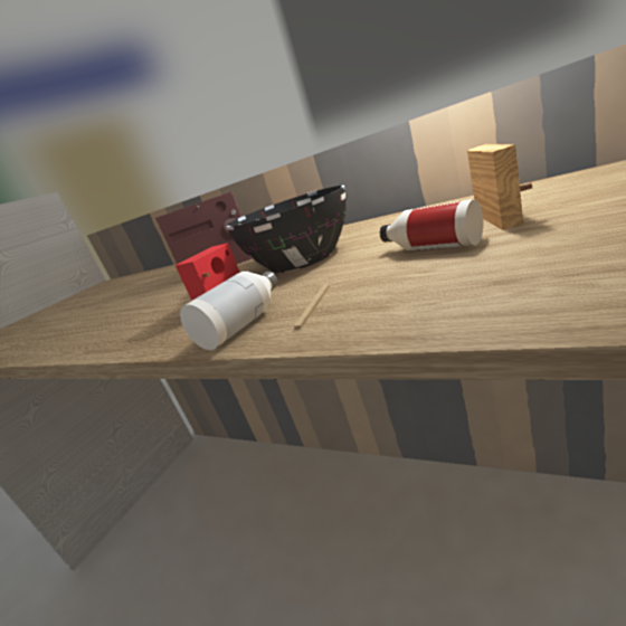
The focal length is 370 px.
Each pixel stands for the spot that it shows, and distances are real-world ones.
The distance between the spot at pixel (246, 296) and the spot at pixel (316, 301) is 0.10 m.
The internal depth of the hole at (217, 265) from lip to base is 0.02 m.
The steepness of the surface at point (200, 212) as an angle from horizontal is 89°.
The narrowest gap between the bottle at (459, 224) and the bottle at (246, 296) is 0.20 m.
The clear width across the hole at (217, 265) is 0.03 m.
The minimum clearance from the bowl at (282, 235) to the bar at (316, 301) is 0.14 m.
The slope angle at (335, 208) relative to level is 76°.
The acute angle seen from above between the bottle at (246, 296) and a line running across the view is 56°.
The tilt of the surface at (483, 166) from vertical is 0°.
